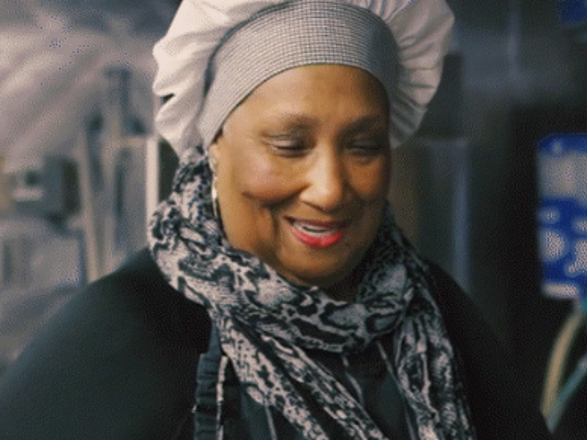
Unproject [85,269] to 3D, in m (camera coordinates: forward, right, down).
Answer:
(2.50, -0.40, 0.10)

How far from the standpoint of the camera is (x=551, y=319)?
2.36m

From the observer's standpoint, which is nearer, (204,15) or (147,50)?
(204,15)

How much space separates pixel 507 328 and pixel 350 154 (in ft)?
4.79

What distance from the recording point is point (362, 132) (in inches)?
39.9

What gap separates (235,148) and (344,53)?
117mm

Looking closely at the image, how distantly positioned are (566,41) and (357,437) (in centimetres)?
149

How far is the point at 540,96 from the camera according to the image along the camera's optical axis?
2.44 m

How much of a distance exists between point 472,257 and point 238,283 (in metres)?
1.25

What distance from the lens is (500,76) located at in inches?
102

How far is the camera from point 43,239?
8.26 feet

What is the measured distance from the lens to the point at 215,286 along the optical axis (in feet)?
3.51

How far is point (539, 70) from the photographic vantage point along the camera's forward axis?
2429mm

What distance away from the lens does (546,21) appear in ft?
7.89

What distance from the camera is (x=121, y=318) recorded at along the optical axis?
3.48 ft

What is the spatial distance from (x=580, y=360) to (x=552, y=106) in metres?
0.47

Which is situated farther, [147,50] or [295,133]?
[147,50]

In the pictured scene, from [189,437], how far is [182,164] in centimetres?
25

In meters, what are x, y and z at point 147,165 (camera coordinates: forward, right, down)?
(1.46, -0.16, -0.06)

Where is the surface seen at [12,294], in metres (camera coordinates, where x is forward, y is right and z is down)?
(2.50, -0.55, 0.14)
